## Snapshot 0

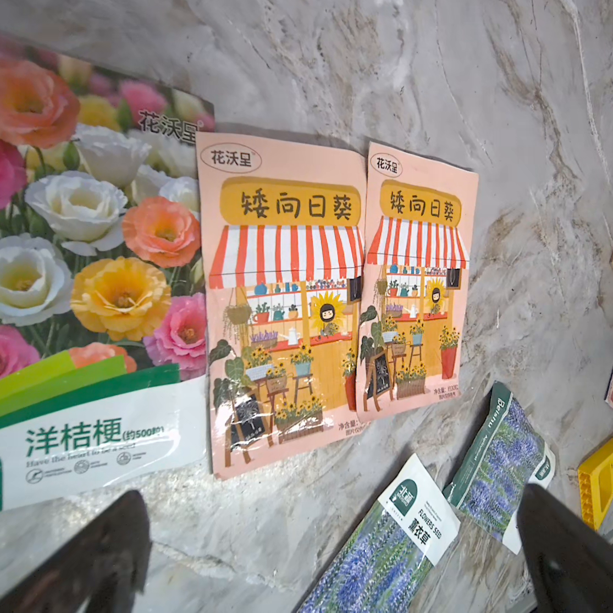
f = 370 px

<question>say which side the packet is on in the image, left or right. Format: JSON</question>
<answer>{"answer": "right"}</answer>
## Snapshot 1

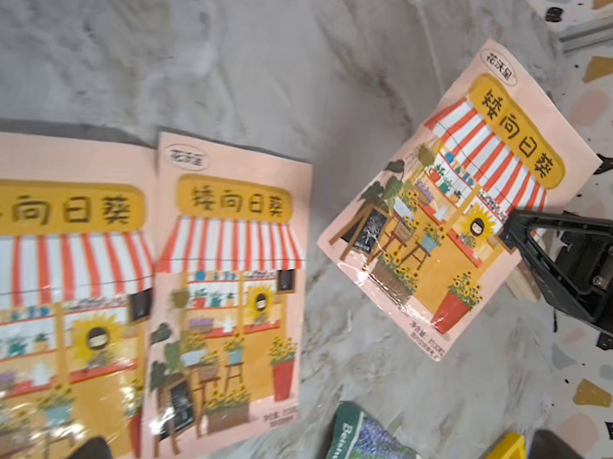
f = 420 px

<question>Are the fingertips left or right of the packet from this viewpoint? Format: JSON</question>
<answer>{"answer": "left"}</answer>
